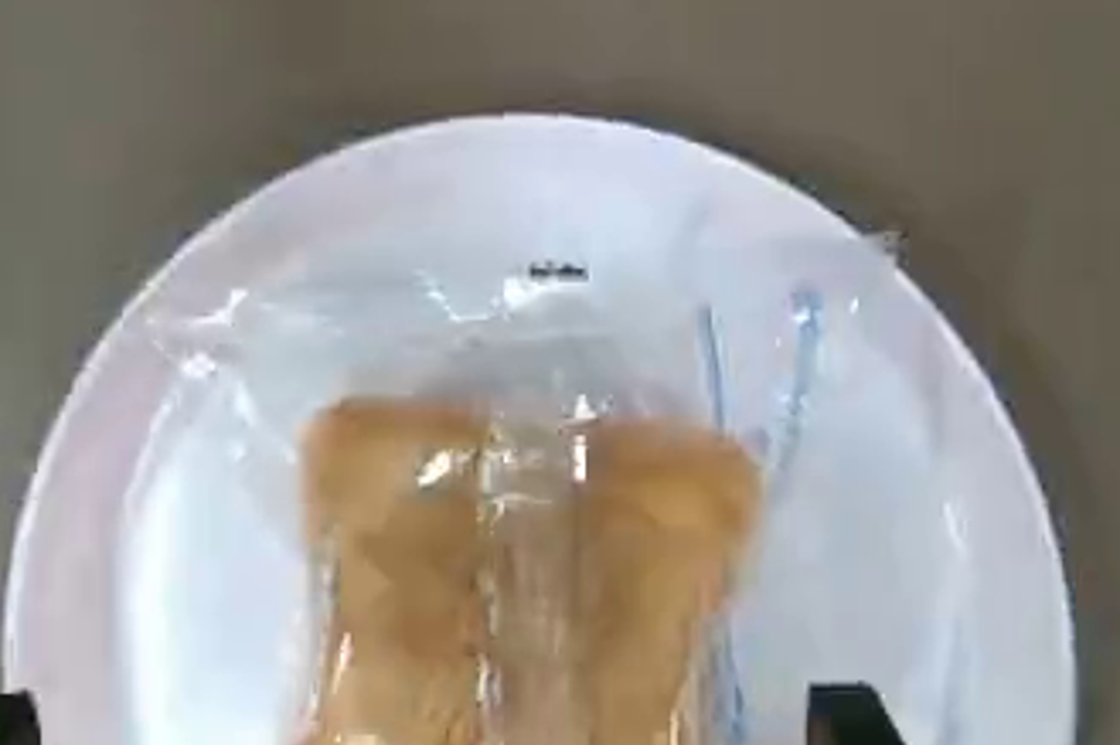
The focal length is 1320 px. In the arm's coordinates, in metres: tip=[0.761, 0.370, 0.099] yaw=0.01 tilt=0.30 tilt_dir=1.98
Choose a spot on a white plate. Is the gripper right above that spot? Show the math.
White plate: pixel (107, 597)
Where the gripper would land: (512, 618)
Error right in the picture ~ -0.079 m
Error up in the picture ~ 0.002 m
Picture right, in the arm's axes = (cos(yaw), sin(yaw)) = (cos(0.01), sin(0.01)) = (1.000, 0.010)
Picture up, in the arm's axes = (-sin(yaw), cos(yaw)) = (-0.010, 1.000)
Move = error right * picture right + error up * picture up = -0.079 * (1.000, 0.010) + 0.002 * (-0.010, 1.000) = (-0.079, 0.001) m
New position = tip + move = (0.761, 0.370) + (-0.079, 0.001) = (0.682, 0.371) m
Length of the move = sqrt((-0.079)**2 + 0.001**2) = 0.079 m
Lined up (within 0.02 m)? 0.079 >= 0.02, so no
